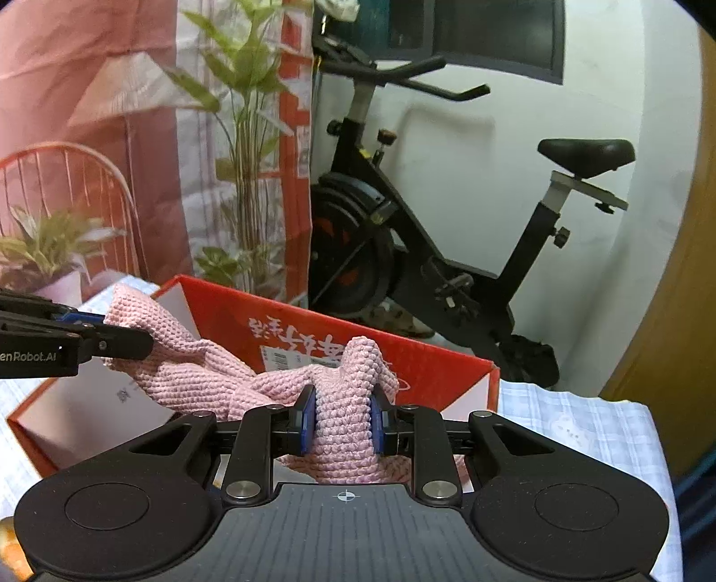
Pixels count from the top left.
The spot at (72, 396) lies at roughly 19 cm from the camera.
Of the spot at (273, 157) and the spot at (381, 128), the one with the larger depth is the spot at (381, 128).
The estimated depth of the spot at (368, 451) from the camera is 11 cm.
